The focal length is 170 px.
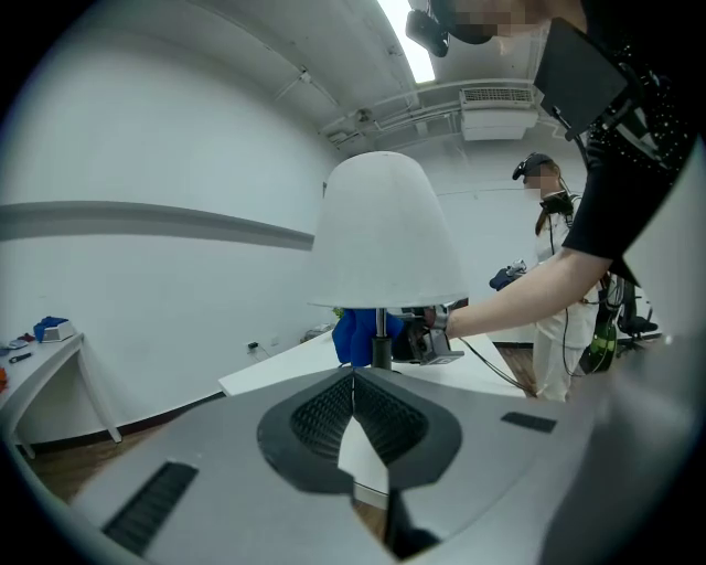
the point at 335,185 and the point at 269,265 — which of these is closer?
the point at 335,185

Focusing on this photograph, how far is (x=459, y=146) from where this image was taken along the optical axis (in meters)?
1.823

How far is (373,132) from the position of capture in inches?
81.10

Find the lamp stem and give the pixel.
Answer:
(381,344)

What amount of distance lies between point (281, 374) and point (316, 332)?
1.495 m

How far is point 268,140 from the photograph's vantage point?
1.249 meters

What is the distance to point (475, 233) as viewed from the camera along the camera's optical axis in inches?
76.96

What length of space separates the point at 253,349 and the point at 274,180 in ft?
5.259

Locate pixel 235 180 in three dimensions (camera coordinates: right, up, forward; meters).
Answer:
(-0.934, 0.830, 1.049)

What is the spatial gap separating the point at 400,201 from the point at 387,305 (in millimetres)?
99

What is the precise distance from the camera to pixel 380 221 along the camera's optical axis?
0.465 ft

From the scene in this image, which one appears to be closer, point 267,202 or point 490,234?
point 267,202

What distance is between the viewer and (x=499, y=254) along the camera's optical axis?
72.41 inches

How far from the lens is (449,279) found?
138 millimetres

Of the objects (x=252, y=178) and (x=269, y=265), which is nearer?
(x=252, y=178)

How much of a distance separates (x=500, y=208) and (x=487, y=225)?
1.092ft

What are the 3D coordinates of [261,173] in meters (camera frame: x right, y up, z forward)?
(-0.819, 1.002, 1.246)

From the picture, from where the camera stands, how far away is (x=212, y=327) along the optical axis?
1.054 metres
